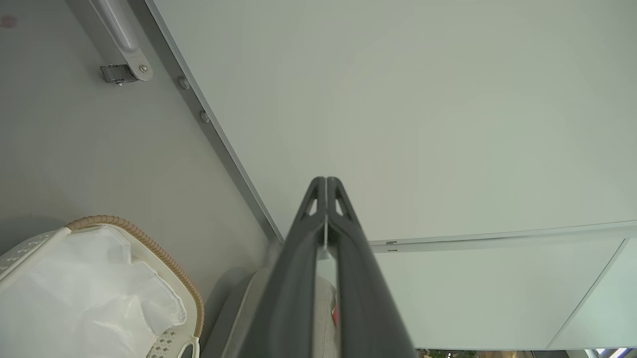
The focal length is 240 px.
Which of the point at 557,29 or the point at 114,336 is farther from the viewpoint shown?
the point at 557,29

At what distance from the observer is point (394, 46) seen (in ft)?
1.62

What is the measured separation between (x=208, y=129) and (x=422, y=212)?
0.71 metres

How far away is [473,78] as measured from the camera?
19.73 inches

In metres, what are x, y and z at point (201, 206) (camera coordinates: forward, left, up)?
(0.667, 0.328, -0.100)

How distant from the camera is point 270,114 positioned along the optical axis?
631 millimetres

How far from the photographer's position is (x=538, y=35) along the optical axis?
433 mm

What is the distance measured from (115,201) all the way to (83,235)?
7.22 inches

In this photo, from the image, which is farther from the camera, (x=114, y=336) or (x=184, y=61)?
(x=184, y=61)

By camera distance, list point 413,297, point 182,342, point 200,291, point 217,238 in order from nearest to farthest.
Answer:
point 182,342, point 200,291, point 217,238, point 413,297

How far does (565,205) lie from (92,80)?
1.17 m

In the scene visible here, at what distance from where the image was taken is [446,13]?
0.44m

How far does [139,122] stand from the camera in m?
0.53

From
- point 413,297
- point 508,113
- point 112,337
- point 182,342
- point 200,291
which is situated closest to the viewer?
point 112,337

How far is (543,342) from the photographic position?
3.688 ft

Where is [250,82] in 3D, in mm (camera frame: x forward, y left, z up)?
(589, 170, 216)

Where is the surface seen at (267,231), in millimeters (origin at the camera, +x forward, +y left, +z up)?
(982, 213, -248)

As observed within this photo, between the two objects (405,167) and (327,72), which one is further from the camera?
(405,167)

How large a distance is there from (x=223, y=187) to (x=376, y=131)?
0.50m

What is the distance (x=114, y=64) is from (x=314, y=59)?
42.1 cm

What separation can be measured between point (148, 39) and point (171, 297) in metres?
0.59

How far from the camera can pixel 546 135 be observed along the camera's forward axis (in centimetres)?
54.3

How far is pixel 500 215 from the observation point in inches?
28.08
